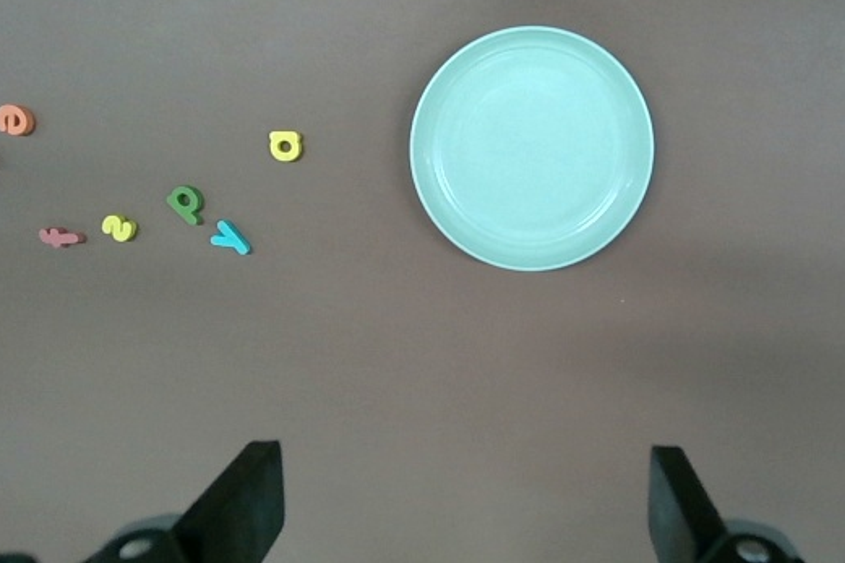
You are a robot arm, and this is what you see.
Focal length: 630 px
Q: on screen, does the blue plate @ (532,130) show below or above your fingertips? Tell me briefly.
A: In the photo, the blue plate @ (532,130) is above the fingertips.
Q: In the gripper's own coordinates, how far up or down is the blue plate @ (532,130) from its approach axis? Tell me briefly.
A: Shift 4.0 inches up.
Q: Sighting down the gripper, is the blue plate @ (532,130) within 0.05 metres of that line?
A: No
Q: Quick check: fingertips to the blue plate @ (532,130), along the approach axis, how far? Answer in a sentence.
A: Along where the gripper points, the separation between its tips and the blue plate @ (532,130) is 14.8 inches.
